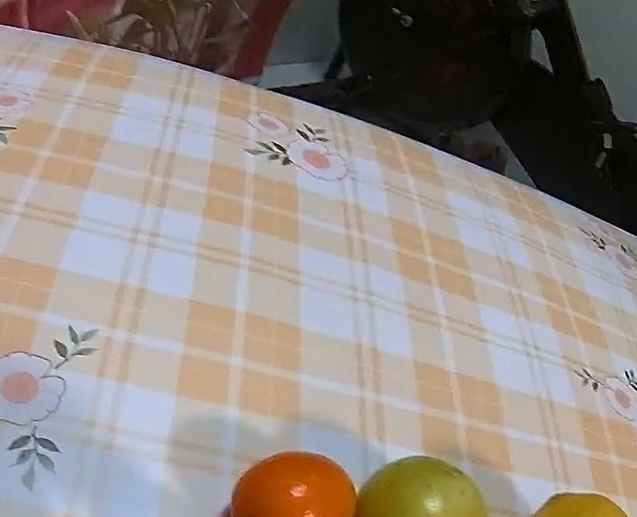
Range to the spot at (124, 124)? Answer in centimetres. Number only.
33.8
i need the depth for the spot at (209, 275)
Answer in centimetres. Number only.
27.7
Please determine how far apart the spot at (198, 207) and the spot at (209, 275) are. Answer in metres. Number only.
0.046
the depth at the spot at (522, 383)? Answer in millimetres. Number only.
313
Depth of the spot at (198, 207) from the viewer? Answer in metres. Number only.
0.307
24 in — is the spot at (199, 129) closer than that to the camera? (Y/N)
Y.
